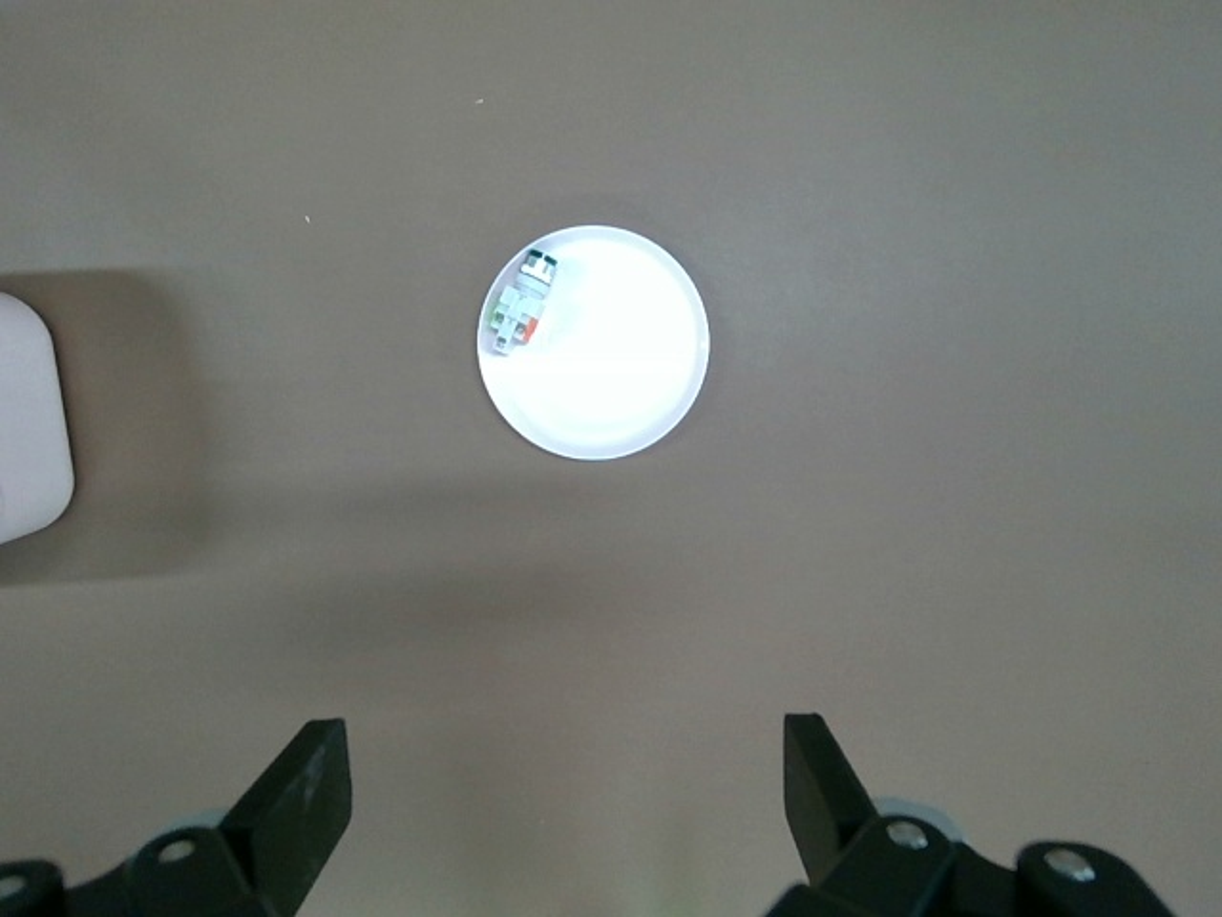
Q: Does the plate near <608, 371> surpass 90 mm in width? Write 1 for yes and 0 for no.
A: 1
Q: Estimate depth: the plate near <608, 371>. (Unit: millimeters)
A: Estimated at 603 mm.
